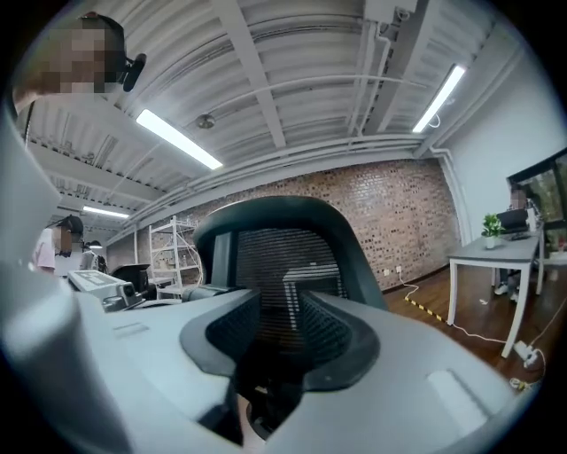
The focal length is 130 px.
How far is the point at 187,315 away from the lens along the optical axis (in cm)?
4.9

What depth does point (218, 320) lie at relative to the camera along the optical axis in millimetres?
55

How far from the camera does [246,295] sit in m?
0.09

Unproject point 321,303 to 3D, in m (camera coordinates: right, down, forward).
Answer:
(0.023, 0.050, 0.074)

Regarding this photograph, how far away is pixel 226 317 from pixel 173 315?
0.03 metres

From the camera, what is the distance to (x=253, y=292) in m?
0.09

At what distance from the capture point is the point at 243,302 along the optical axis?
0.254 feet

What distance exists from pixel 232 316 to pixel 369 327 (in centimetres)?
7.1

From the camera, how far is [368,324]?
0.143 ft

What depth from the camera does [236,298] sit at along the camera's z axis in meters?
0.08

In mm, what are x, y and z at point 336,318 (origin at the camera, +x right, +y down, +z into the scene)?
(27, 50, 57)

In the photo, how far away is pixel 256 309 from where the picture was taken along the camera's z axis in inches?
3.68

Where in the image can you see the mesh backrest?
(284, 265)
